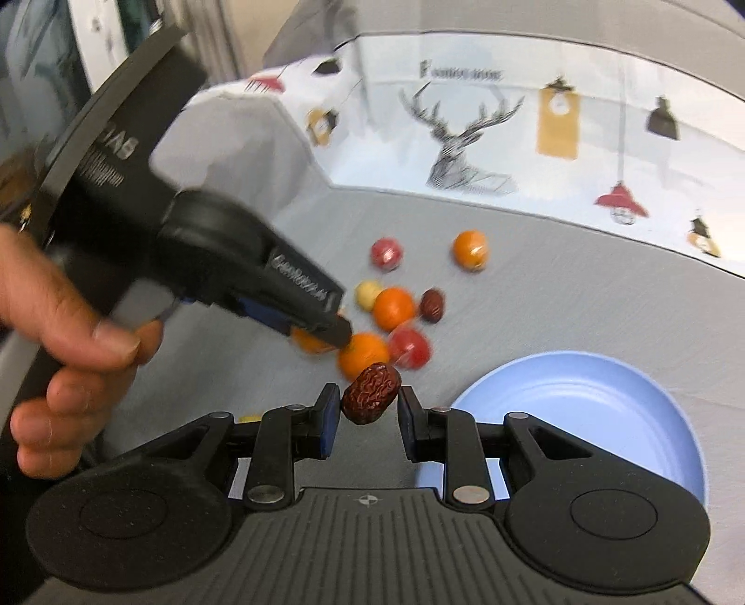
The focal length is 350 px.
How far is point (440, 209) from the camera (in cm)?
40.9
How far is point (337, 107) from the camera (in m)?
0.477
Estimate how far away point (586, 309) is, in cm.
27.2
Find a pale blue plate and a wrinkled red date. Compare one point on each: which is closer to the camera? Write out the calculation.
Pale blue plate: at (601, 399), depth ~ 20.2 cm
Wrinkled red date: at (373, 391), depth ~ 14.4 cm
Compare the depths: 14.4 < 20.2
Closer to the camera: wrinkled red date
